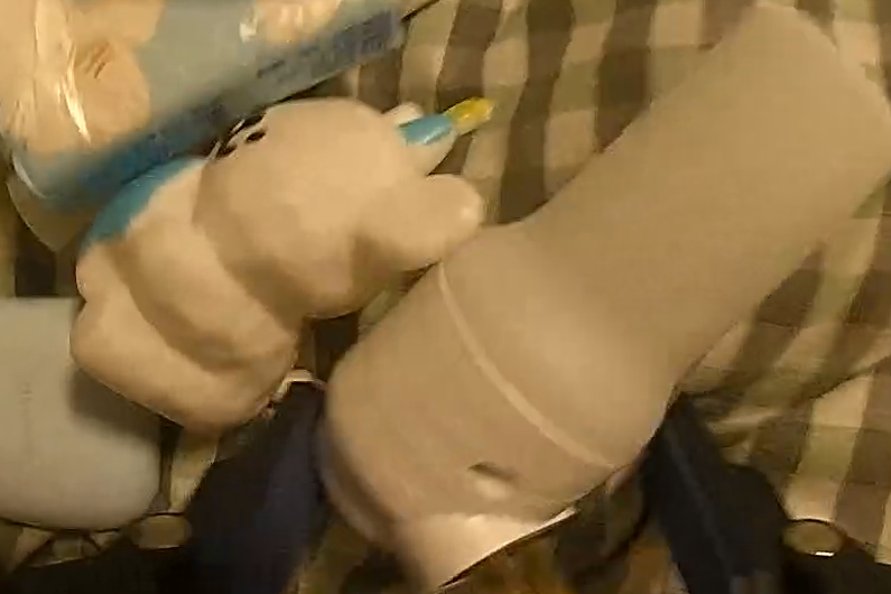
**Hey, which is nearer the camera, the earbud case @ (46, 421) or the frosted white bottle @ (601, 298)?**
The frosted white bottle

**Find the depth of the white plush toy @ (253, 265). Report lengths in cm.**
11.1 centimetres

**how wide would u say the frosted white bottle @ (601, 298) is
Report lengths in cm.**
3.4 centimetres

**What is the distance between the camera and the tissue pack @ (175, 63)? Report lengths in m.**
0.118 metres

